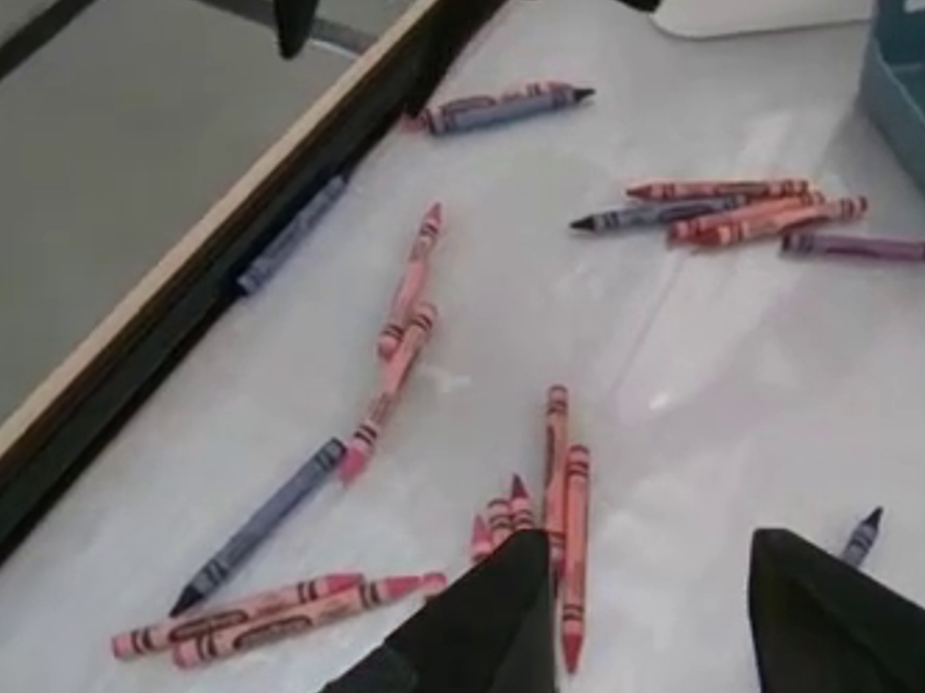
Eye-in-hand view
Sorting the image centre and the dark blue-grey wax crayon located at <321, 463> by x ascending, which comes first, the object or the centre? the object
Is it wrong to say the pink-red crayon located at <149, 641> isn't to the right of the dark blue-grey wax crayon located at <321, 463>? no
Swinging the camera left or right: which one points it more away from the pink-red crayon located at <149, 641>? right
